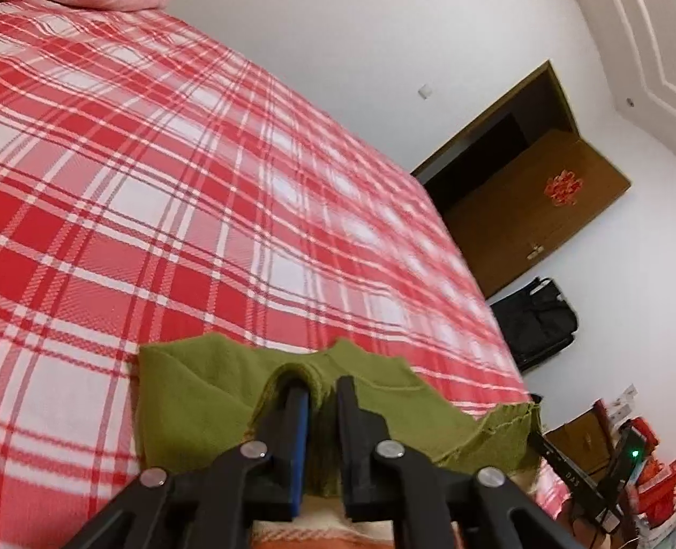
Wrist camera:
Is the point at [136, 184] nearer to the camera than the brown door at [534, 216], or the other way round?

the point at [136, 184]

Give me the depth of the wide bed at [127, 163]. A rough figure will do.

approximately 24cm

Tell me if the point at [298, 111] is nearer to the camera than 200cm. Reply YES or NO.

YES

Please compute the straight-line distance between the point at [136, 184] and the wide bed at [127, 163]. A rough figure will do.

approximately 3cm

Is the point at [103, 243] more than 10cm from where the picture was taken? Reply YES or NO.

YES

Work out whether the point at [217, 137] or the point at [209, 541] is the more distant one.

the point at [217, 137]

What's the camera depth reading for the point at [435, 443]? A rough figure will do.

approximately 30cm

